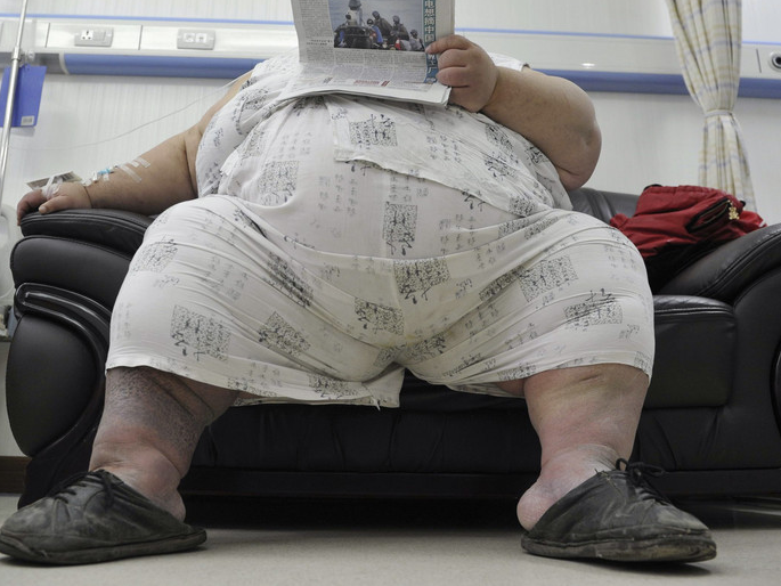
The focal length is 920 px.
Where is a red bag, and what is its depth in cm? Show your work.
Pixel: (683, 226)
Edges: (629, 238), (756, 213)
Apparent span = √((756 - 629)² + (238 - 213)²) = 129 px
True span ≈ 29.9 cm
Depth = focal length · true span / apparent span = 920 · 29.9 / 129 = 213.2 cm
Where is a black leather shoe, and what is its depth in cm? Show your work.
Pixel: (94, 525)
Edges: (0, 529), (201, 529)
Apparent span = 201 - 0 = 201 px
True span ≈ 27.0 cm
Depth = focal length · true span / apparent span = 920 · 27.0 / 201 = 123.6 cm
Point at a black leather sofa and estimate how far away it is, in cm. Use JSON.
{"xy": [705, 407], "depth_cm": 180.3}
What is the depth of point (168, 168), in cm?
201.2
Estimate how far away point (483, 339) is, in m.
1.525
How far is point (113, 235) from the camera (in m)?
1.794
